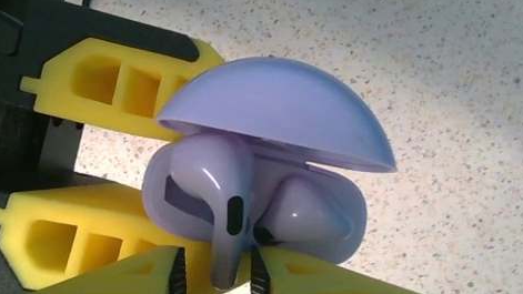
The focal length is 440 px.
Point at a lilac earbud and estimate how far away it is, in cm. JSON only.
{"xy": [302, 212], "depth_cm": 8.5}
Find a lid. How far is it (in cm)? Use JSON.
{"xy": [302, 117], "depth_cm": 7.6}
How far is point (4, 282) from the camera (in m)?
0.098
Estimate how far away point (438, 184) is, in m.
0.303
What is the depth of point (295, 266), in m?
0.078
